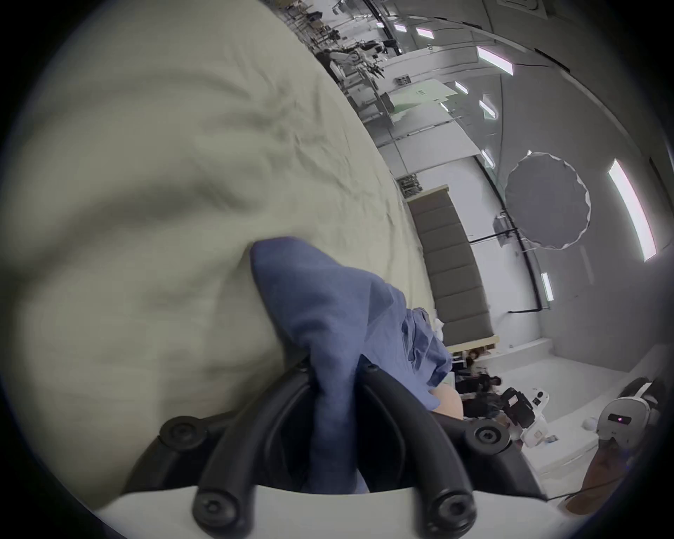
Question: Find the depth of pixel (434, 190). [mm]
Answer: About 1391 millimeters

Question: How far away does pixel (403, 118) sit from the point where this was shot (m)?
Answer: About 3.087 meters

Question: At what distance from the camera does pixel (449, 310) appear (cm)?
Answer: About 111.2 centimeters

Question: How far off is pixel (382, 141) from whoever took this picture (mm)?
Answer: About 3191 millimeters

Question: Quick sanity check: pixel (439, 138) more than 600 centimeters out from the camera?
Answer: No

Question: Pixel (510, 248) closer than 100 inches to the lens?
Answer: No

